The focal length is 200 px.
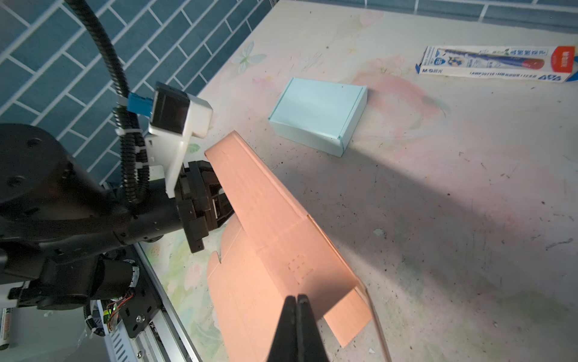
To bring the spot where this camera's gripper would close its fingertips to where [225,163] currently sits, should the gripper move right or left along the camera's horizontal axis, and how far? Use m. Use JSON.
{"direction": "left", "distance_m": 0.063}

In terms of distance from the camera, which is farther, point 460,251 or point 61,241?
point 460,251

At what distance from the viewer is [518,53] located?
311 millimetres

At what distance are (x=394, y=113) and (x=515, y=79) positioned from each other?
0.551 feet

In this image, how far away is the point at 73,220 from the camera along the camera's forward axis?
15.7cm

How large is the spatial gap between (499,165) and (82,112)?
80.6 centimetres

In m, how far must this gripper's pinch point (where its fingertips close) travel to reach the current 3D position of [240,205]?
0.083

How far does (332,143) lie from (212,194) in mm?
209

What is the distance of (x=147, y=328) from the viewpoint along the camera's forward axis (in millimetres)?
360

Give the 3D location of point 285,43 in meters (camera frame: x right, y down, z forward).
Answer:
(-0.021, -0.357, 0.533)

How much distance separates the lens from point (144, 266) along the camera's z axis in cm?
41.2

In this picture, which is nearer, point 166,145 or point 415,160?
point 166,145

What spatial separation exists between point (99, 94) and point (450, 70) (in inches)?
28.79

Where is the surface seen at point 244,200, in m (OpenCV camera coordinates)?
(-0.038, 0.009, 0.158)

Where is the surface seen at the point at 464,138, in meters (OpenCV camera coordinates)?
(0.255, -0.072, 0.306)

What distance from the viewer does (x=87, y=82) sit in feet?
1.491

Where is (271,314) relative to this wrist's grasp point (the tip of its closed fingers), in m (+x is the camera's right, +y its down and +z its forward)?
(-0.024, 0.080, 0.134)

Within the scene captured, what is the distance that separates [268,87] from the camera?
49.0 cm

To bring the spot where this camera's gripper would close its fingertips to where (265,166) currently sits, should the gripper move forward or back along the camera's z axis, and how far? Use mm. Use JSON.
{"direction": "forward", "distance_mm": 80}

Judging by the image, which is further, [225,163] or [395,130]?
[395,130]

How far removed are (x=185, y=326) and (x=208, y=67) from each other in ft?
2.087

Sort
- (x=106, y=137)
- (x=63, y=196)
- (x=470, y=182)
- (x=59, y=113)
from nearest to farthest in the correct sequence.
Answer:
(x=63, y=196)
(x=470, y=182)
(x=59, y=113)
(x=106, y=137)

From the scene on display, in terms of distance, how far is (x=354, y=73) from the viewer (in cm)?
42.0

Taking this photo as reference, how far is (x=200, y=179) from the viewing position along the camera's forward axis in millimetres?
217

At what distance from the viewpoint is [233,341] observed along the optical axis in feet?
0.862

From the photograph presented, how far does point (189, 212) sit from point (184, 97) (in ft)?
0.320

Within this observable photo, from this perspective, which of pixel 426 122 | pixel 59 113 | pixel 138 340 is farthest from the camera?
pixel 59 113
